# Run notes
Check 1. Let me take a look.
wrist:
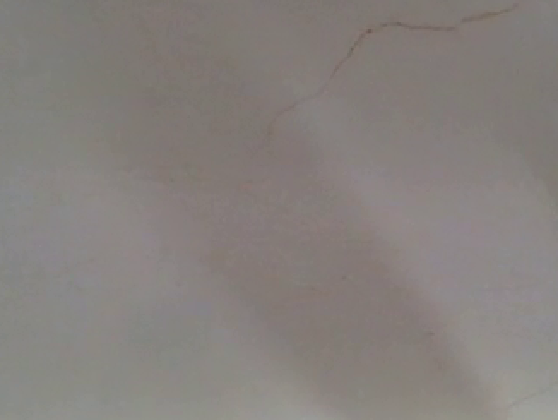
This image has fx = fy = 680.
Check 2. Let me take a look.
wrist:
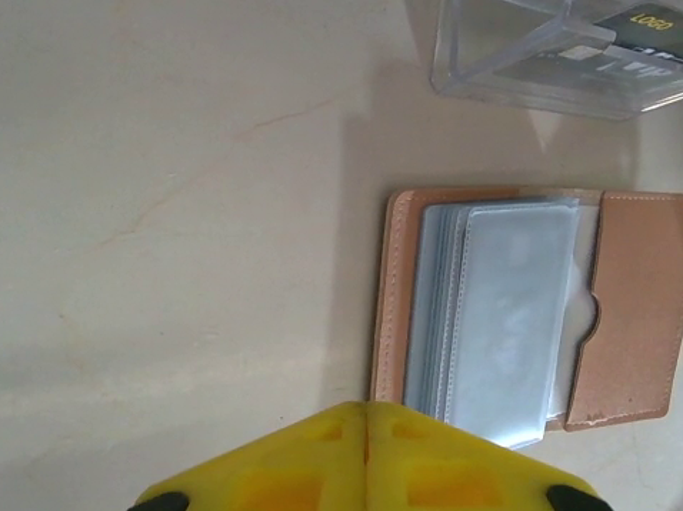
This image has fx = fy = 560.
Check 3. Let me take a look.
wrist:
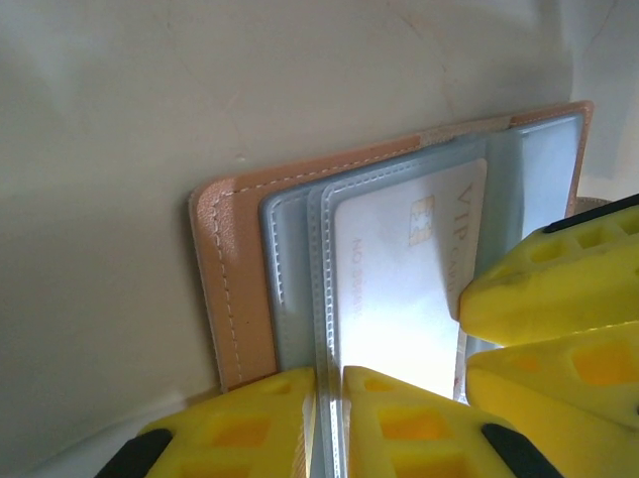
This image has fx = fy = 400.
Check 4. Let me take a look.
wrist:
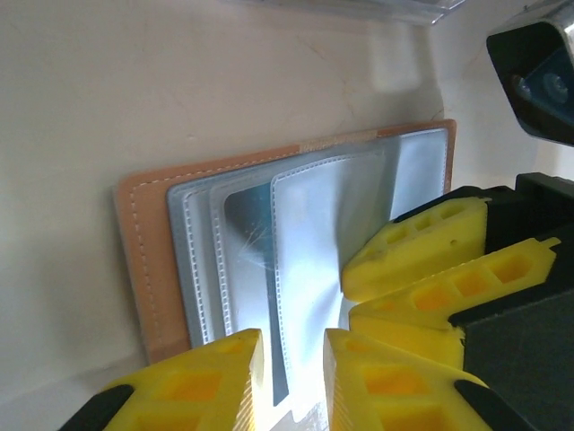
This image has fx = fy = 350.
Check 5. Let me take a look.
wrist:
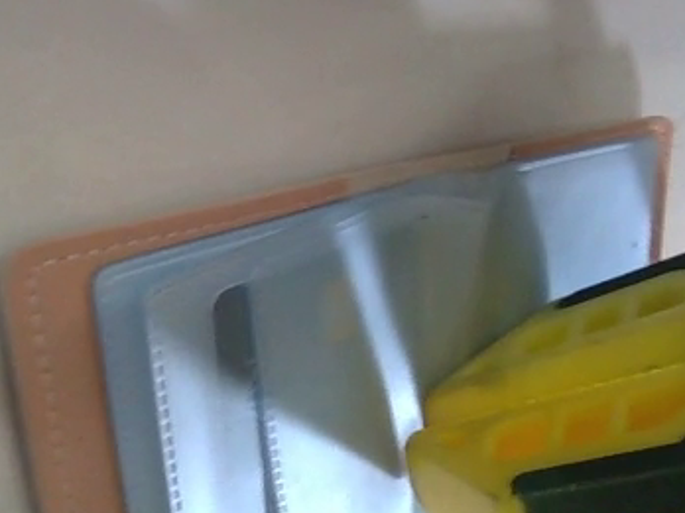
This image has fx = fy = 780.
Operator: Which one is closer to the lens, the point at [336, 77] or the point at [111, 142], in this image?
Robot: The point at [111, 142], by the look of it.
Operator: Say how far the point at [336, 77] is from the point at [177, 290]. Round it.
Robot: They're about 4cm apart.
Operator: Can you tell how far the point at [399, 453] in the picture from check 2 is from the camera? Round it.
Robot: It's 7cm away.
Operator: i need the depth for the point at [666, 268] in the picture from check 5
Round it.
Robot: It's 16cm away.
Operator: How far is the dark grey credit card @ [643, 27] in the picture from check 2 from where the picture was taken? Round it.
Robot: About 16cm from the camera.
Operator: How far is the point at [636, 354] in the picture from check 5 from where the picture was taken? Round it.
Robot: Estimated at 14cm.
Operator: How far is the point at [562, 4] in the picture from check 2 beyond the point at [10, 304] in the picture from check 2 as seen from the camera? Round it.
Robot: Around 6cm, I think.
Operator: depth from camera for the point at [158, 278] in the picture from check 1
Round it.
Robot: Around 26cm.
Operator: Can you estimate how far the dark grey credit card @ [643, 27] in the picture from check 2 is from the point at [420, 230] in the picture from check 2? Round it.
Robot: Looks like 9cm.
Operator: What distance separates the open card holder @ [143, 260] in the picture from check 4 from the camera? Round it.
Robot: About 10cm.
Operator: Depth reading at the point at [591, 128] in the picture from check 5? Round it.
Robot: I'd say 18cm.
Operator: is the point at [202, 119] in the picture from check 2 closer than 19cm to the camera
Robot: yes
